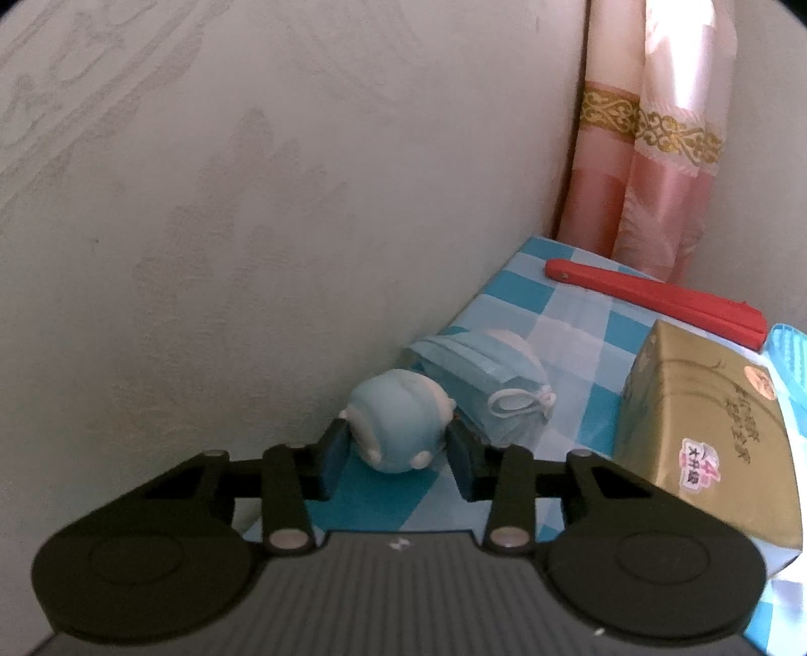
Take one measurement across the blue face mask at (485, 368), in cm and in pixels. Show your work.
Physical span ≈ 7.6 cm
Edges: (454, 334), (540, 429)
Span in the image = sqrt((540 - 454)^2 + (429 - 334)^2) = 128 px
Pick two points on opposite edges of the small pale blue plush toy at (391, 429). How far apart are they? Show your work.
Physical span ≈ 4.6 cm
Edges: (371, 466), (421, 375)
Span in the image = sqrt((421 - 371)^2 + (466 - 375)^2) = 104 px
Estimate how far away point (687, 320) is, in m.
0.304
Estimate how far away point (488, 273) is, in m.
0.332
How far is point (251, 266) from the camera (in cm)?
10.8
